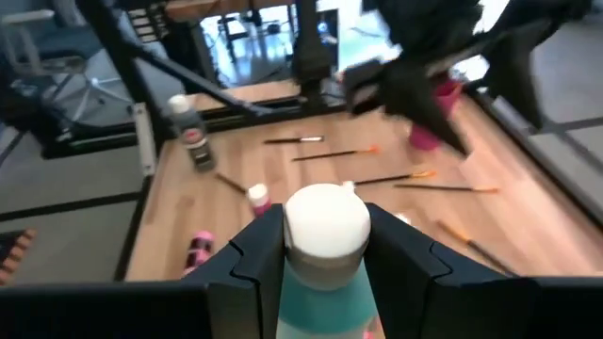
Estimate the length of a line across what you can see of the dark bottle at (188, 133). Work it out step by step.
Actual size ≈ 4.9 cm
Edge pixels: (179, 137), (204, 128)
Size in pixels = √((204 − 179)² + (137 − 128)²) = 27 px
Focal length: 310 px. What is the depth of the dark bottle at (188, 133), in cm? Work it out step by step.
Depth = focal length × actual size / size in pixels = 310 × 4.9 / 27 = 56.3 cm
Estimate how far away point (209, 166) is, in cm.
62.3
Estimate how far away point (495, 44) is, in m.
0.244
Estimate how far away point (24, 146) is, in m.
2.208
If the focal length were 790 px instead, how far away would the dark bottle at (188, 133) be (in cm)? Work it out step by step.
Depth = focal length × actual size / size in pixels = 790 × 4.9 / 27 = 143.4 cm
